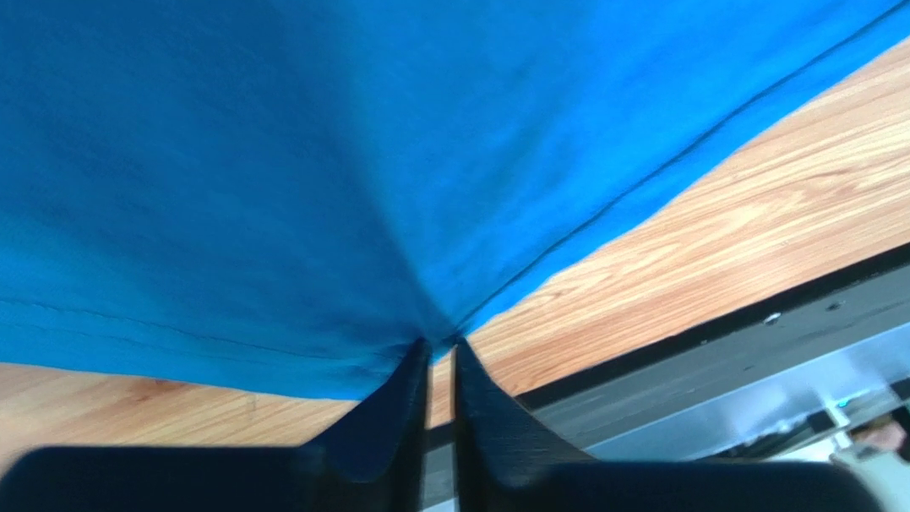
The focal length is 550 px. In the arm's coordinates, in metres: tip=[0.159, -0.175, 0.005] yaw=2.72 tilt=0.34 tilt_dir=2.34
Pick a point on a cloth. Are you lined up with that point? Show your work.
Cloth: pixel (252, 170)
Where the gripper would land: (436, 340)
Offset right in the image ≈ -0.029 m
Offset up in the image ≈ 0.076 m
Image right, in the arm's axes = (cos(yaw), sin(yaw)) = (cos(2.72), sin(2.72)) = (-0.912, 0.409)
Image up, in the arm's axes = (-sin(yaw), cos(yaw)) = (-0.409, -0.912)
Move = offset right · image right + offset up · image up = -0.029 · (-0.912, 0.409) + 0.076 · (-0.409, -0.912) = (-0.005, -0.081) m
Goal = tip + move = (0.159, -0.175) + (-0.005, -0.081) = (0.154, -0.256) m
Distance to move = √((-0.005)² + (-0.081)²) = 0.081 m
Lined up (within 0.02 m)? 0.081 ≥ 0.02, so no
